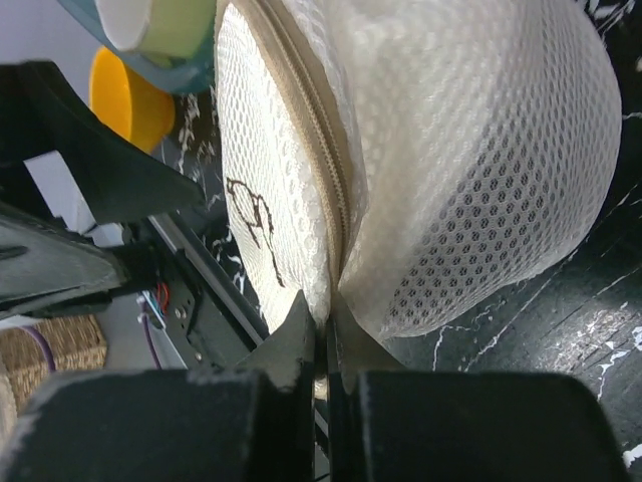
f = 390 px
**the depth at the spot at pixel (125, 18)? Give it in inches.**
9.0 inches

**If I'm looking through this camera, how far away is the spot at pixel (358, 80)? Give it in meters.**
0.104 meters

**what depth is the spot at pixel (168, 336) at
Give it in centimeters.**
51.8 centimeters

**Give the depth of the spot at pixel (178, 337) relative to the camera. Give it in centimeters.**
48.7 centimeters

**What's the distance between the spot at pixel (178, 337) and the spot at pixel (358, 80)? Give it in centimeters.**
45.7 centimeters

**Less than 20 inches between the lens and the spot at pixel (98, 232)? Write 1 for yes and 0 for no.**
0

